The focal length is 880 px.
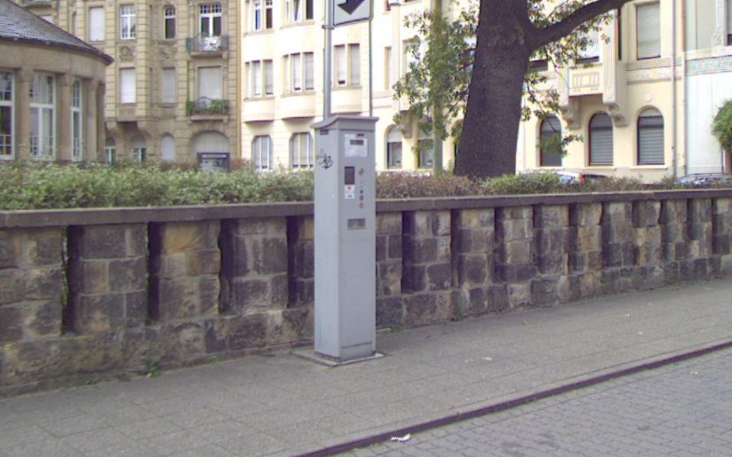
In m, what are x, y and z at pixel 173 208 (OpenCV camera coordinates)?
(-1.35, -0.14, 6.18)

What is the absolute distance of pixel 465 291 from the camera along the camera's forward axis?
26.8 ft

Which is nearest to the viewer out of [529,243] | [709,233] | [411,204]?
[411,204]

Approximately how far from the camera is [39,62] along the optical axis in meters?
25.1

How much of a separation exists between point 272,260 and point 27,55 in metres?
20.8

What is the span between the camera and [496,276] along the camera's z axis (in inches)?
337

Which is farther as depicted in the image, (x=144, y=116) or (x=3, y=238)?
(x=144, y=116)

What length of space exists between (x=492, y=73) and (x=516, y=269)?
23.8 feet

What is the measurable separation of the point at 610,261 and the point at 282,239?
4.50 meters

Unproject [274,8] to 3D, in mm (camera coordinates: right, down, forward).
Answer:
(-5130, -11837, 48379)

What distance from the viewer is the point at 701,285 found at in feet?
33.9

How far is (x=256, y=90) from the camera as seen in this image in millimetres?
49440

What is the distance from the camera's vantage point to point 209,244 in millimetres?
7367

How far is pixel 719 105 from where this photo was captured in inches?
1154

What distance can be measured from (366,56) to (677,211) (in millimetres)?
33278

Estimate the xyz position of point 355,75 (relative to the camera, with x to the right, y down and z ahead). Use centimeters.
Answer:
(-51, -730, 4327)

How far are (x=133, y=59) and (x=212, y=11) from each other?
5449 mm

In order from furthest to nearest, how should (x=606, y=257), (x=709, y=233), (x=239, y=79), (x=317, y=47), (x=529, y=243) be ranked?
(x=239, y=79) > (x=317, y=47) > (x=709, y=233) > (x=606, y=257) > (x=529, y=243)

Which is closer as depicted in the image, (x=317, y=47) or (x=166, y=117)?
(x=317, y=47)

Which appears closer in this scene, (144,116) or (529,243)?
(529,243)

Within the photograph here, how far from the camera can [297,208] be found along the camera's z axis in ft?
22.5

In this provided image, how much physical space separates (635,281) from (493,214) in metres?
2.54

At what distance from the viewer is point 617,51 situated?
31.2 meters
